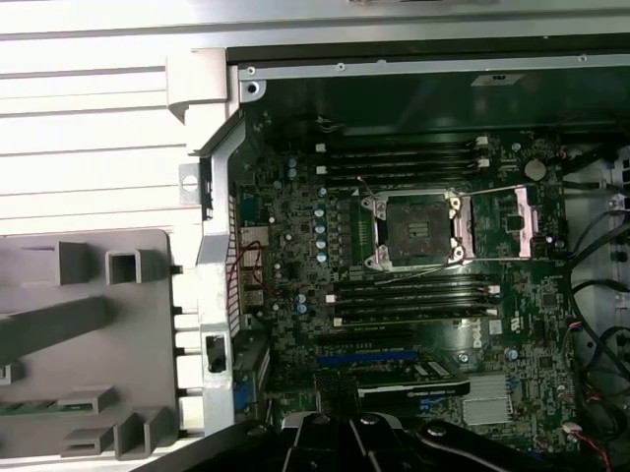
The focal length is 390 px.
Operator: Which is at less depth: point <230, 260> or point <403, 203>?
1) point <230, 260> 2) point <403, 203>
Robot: 1)
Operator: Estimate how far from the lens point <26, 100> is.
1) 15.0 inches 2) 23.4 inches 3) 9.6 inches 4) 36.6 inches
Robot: 1)
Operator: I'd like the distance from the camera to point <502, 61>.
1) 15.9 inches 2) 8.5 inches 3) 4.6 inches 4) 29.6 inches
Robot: 2)
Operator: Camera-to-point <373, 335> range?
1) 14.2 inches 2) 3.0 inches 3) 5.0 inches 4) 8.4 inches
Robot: 1)
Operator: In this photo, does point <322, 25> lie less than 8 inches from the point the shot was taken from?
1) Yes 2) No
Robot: 2)
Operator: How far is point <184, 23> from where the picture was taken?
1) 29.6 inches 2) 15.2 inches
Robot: 2)
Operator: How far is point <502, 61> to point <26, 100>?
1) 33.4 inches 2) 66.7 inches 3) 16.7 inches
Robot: 3)
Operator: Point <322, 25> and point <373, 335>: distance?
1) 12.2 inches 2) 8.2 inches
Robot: 1)
